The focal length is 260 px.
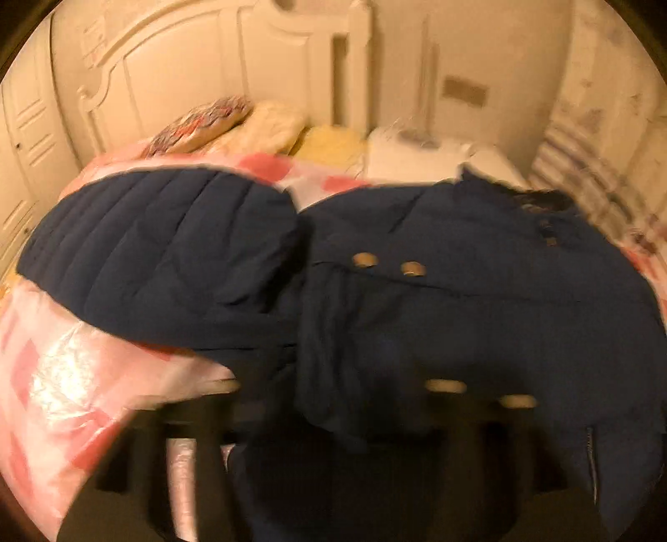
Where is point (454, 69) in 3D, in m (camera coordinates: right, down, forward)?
(0.425, -0.712, 0.601)

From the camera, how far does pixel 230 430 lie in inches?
2.51

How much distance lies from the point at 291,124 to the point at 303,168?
539 millimetres

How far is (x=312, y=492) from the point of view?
94 millimetres

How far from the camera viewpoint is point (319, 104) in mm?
767

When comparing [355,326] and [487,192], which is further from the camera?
[487,192]

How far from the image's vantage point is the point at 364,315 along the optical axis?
15.7cm

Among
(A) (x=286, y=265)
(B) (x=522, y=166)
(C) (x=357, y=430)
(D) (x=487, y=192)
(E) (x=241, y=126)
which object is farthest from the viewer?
(B) (x=522, y=166)

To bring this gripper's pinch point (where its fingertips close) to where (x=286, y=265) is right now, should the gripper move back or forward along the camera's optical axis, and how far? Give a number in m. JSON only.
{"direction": "forward", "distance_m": 0.040}

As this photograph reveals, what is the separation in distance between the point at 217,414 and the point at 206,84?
1111 mm

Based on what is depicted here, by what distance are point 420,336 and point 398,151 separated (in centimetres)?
70.6

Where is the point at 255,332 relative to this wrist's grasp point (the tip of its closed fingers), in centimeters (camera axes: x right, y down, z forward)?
(-4.3, -0.2, 0.9)

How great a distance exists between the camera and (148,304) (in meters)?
0.133

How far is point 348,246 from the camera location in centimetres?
19.3

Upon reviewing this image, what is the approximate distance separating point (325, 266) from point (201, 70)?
104.3cm

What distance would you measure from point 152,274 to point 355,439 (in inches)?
6.28

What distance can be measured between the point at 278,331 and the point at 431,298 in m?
0.104

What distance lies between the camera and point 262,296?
150 millimetres

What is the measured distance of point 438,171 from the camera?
24.75 inches

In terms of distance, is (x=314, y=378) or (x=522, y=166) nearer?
(x=314, y=378)

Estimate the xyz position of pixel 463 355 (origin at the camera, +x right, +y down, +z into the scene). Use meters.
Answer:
(0.082, 0.050, 0.140)

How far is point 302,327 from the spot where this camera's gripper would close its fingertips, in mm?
22

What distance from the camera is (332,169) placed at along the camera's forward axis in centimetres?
31.8

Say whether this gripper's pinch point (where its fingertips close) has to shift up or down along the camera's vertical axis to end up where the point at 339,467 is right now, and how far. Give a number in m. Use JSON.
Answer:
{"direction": "down", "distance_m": 0.063}

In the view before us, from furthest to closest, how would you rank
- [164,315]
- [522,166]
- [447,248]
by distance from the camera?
1. [522,166]
2. [447,248]
3. [164,315]

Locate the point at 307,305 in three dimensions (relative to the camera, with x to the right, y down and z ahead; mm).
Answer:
(-14, 18, 152)

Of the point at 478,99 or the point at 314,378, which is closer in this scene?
the point at 314,378
